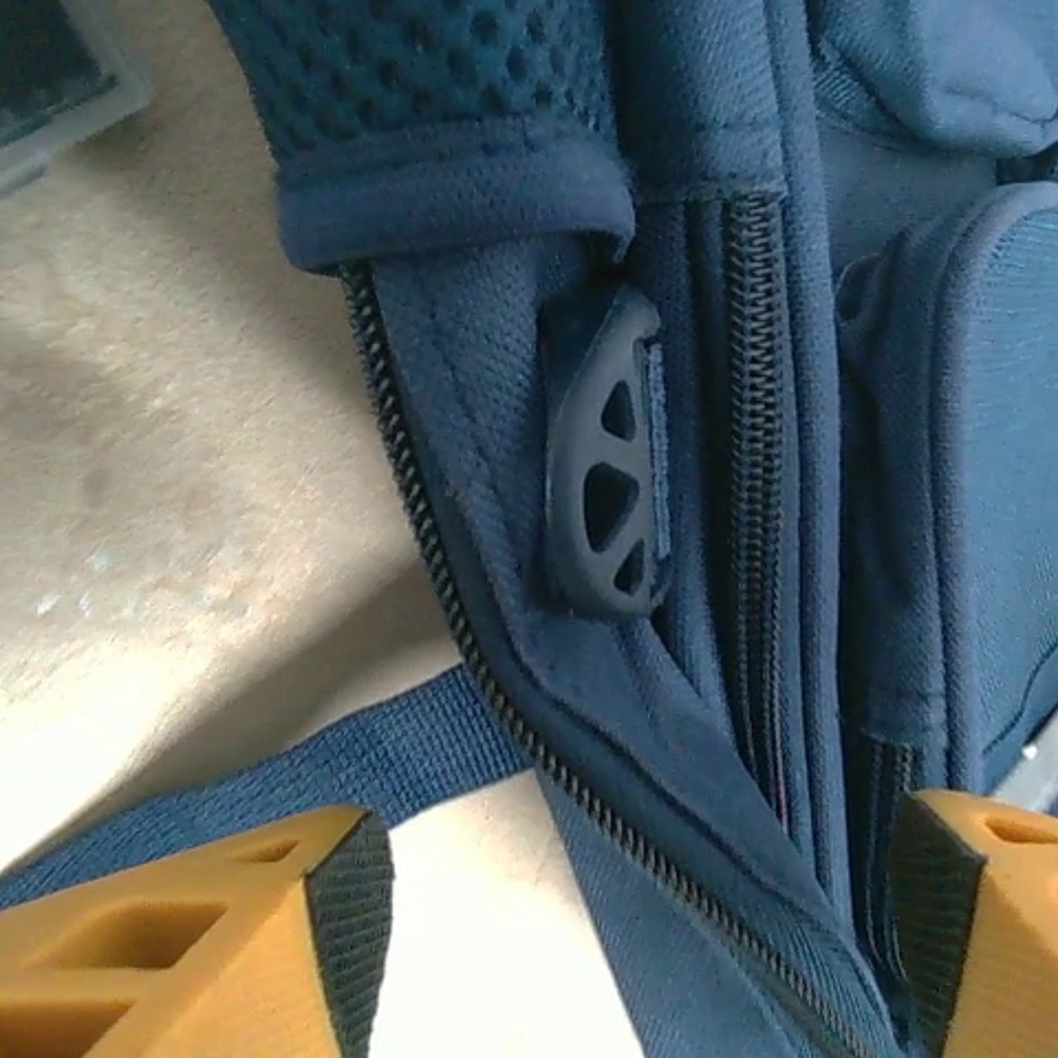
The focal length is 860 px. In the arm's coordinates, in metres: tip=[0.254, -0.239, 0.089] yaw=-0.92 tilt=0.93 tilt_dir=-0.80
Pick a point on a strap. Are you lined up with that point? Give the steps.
Strap: pixel (261, 783)
Spot straight below the gripper: (599, 819)
Error right in the image ≈ -0.009 m
Error up in the image ≈ -0.017 m (measured in the arm's xy plane; from this camera angle, the point appears above the landing spot)
Image right, in the arm's axes = (cos(yaw), sin(yaw)) = (cos(-0.92), sin(-0.92)) = (0.606, -0.796)
Image up, in the arm's axes = (-sin(yaw), cos(yaw)) = (0.796, 0.606)
Move = error right × image right + error up × image up = -0.009 × (0.606, -0.796) + (-0.017) × (0.796, 0.606) = (-0.019, -0.003) m
Goal = tip + move = (0.254, -0.239) + (-0.019, -0.003) = (0.235, -0.242) m
Distance to move = √((-0.019)² + (-0.003)²) = 0.019 m
Lined up (within 0.02 m)? 0.019 < 0.02, so yes
